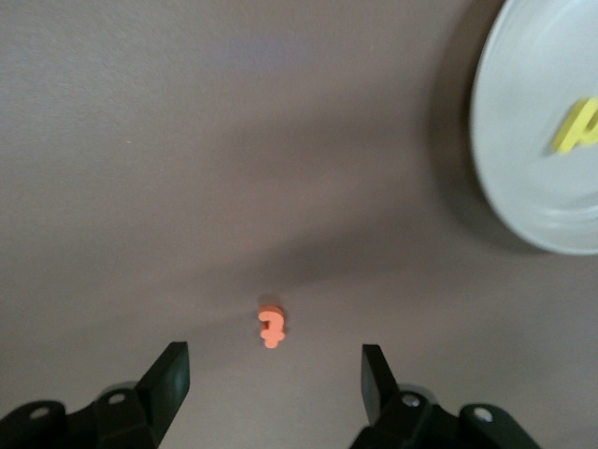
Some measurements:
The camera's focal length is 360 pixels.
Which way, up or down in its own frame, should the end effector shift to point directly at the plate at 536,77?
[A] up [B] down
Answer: A
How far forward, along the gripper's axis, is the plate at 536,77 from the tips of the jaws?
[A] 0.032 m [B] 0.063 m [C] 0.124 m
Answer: B
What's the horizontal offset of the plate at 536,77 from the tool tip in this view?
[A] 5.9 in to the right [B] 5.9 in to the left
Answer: A
